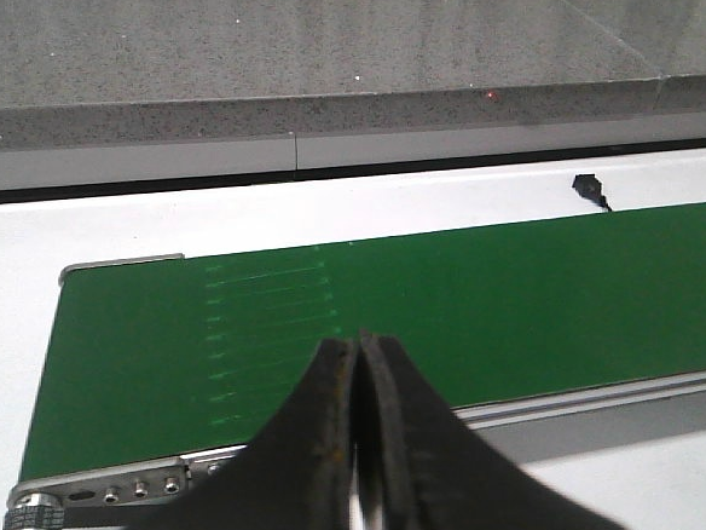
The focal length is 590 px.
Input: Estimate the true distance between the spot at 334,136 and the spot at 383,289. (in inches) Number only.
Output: 10
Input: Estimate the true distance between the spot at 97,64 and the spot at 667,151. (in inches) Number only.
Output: 24
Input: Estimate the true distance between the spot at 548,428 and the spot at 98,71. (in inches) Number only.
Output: 19
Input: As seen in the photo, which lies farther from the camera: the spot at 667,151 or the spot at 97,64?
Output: spot at 667,151
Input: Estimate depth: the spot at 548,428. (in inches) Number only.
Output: 16
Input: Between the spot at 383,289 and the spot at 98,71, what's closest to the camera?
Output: spot at 383,289
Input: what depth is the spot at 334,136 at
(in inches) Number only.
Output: 23
